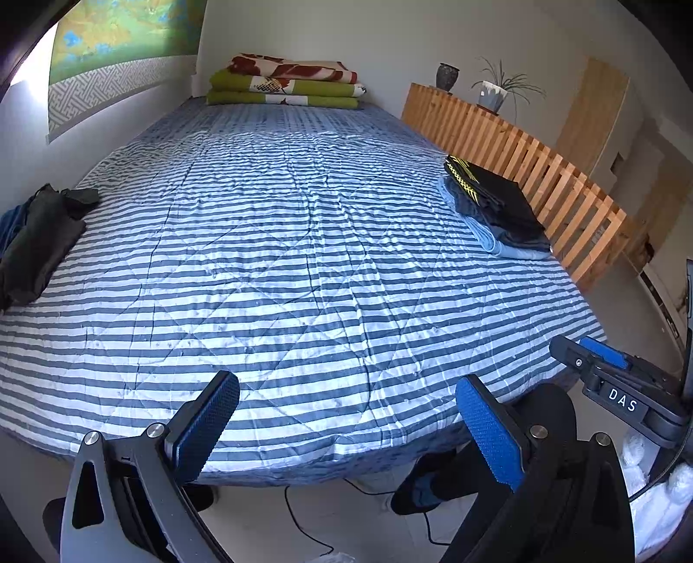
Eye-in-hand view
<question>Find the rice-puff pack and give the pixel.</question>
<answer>not visible</answer>
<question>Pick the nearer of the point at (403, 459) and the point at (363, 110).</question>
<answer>the point at (403, 459)</answer>
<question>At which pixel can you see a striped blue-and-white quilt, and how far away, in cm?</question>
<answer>(282, 260), 38.7cm</answer>
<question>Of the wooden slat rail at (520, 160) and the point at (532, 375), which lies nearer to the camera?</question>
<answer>the point at (532, 375)</answer>
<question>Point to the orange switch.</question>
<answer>not visible</answer>
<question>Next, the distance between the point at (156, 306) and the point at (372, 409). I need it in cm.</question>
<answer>30.1cm</answer>
